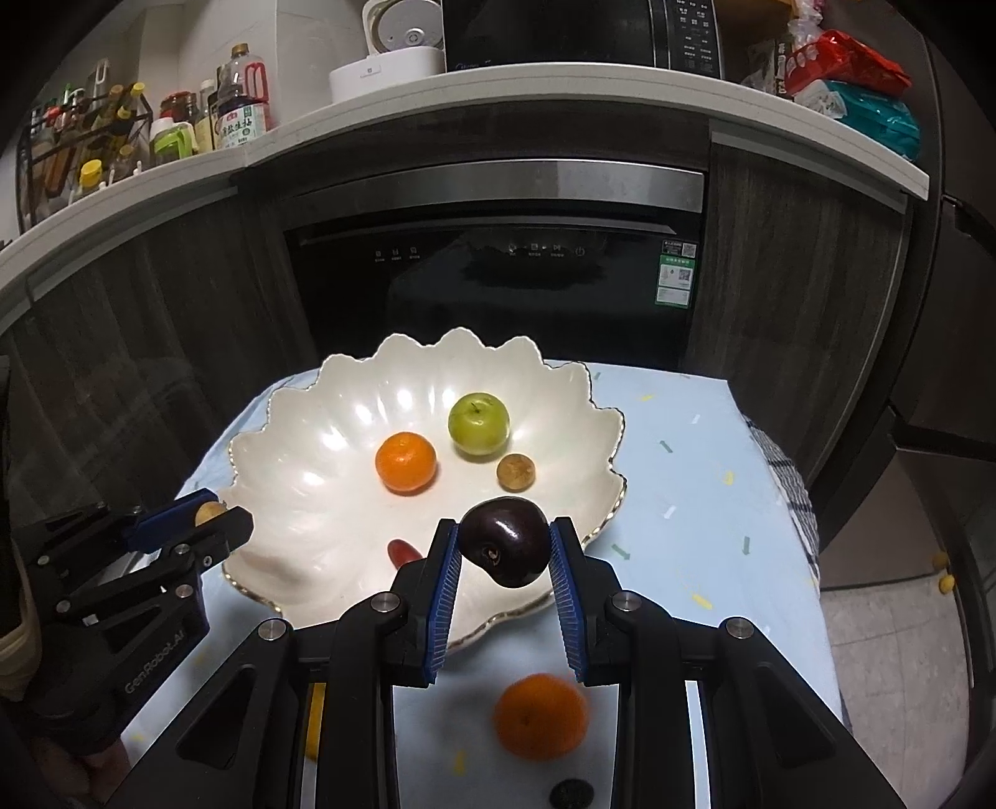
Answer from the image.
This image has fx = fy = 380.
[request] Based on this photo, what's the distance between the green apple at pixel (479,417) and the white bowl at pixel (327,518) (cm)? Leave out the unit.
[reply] 14
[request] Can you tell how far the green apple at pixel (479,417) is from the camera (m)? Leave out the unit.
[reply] 0.28
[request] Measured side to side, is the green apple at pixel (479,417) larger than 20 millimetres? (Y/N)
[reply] Y
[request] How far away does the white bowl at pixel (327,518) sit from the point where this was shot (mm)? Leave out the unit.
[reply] 264
